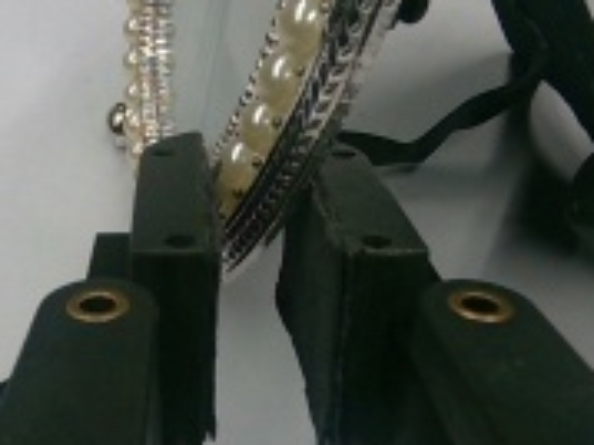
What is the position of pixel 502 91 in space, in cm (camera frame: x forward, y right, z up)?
(18.5, 4.9, 3.2)

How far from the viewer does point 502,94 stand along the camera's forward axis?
0.185 metres

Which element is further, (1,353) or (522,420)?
(1,353)

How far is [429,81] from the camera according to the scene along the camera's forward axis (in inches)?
7.86

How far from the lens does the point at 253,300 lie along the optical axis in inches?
6.24

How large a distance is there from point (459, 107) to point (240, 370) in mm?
88

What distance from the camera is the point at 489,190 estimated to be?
0.175 m

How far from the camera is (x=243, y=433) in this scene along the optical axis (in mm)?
139

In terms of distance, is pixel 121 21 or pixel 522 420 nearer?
pixel 522 420

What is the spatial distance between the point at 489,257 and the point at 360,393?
84 mm

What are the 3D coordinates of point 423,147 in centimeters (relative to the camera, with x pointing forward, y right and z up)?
(18.1, 3.0, 1.8)

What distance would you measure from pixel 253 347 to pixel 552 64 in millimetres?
83

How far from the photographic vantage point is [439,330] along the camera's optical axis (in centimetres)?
7.4

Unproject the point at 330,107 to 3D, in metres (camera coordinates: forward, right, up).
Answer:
(0.087, 0.004, 0.014)

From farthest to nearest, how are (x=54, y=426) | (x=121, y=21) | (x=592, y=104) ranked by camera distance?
1. (x=121, y=21)
2. (x=592, y=104)
3. (x=54, y=426)

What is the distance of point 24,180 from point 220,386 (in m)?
0.081

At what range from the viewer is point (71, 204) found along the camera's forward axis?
0.177 meters

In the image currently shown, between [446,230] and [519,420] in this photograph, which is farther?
[446,230]

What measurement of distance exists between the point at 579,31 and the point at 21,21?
6.67 inches

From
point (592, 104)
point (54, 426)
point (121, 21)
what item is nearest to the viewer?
point (54, 426)

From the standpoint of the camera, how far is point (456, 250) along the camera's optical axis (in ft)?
0.541

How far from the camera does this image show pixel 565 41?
14.4 centimetres

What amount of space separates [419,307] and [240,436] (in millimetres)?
72
